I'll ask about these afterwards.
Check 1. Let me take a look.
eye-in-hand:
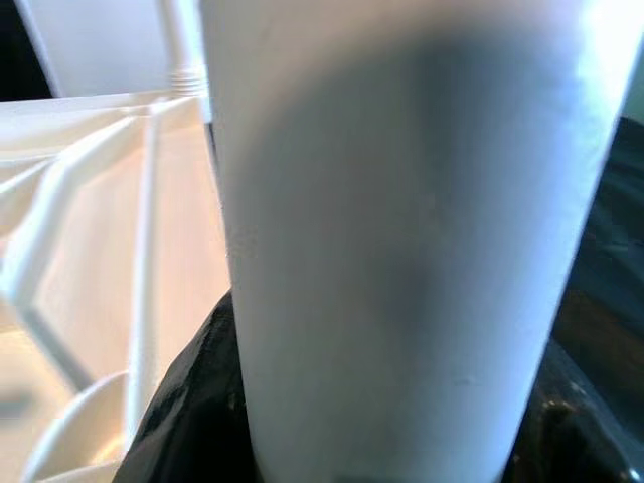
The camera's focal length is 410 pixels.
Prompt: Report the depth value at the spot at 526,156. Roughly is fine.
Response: approx. 2 inches

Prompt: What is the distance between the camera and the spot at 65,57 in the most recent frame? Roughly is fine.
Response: approx. 18 inches

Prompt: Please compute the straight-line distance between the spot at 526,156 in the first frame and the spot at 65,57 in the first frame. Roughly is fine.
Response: approx. 21 inches

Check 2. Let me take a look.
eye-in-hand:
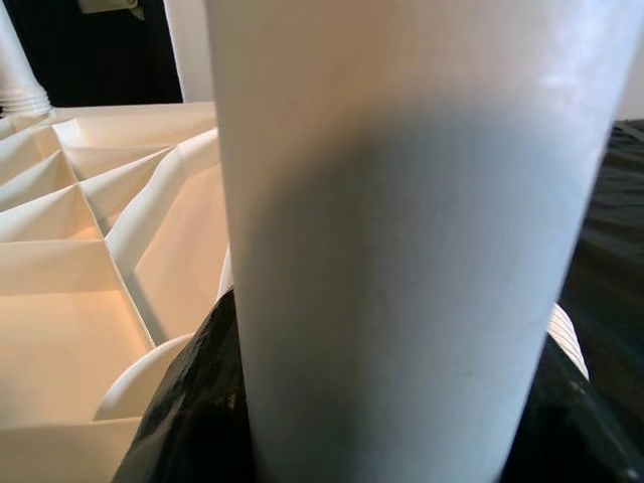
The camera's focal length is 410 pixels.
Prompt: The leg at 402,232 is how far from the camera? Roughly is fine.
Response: approx. 2 inches

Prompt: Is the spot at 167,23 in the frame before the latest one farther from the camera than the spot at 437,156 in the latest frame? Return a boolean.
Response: true

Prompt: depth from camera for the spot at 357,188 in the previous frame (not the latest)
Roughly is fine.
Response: approx. 2 inches

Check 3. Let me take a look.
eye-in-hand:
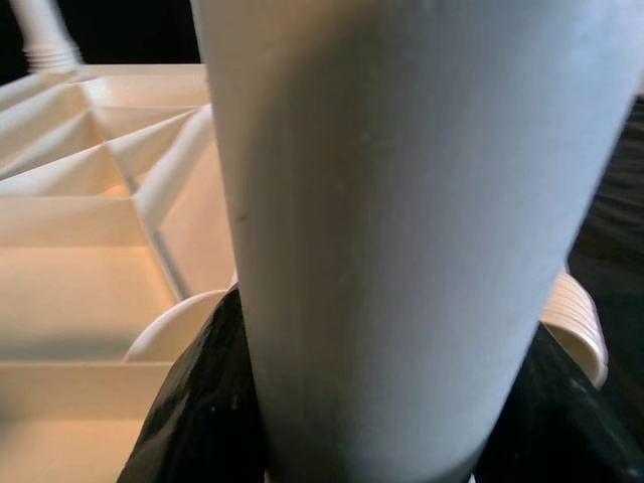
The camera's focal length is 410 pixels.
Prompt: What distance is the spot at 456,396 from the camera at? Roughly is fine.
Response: approx. 2 inches

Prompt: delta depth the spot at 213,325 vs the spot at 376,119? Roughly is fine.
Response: approx. 1 inch

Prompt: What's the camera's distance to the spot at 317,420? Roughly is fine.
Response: approx. 2 inches

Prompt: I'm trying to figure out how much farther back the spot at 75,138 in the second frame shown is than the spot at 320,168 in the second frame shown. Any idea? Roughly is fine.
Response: approx. 13 inches

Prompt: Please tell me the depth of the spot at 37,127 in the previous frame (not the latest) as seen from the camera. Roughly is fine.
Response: approx. 15 inches

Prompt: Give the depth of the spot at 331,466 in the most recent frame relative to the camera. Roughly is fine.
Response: approx. 2 inches

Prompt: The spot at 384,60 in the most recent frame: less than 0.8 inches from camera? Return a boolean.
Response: false

